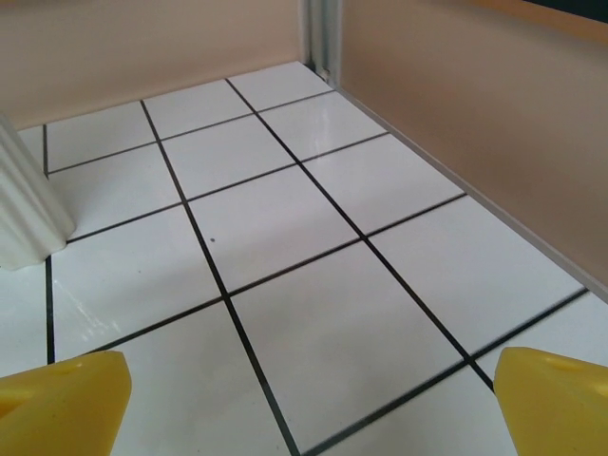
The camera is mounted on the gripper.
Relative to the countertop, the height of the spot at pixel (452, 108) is 0.016 metres.
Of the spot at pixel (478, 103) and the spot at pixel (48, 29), the spot at pixel (48, 29) is higher.
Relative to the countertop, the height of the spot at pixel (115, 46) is 0.046 metres.
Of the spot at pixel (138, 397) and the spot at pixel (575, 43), the spot at pixel (138, 397) is lower.
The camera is 0.191 metres above the countertop.
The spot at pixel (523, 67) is 0.070 metres above the countertop.
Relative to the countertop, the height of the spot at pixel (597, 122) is 0.058 metres.
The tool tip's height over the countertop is 0.100 metres.
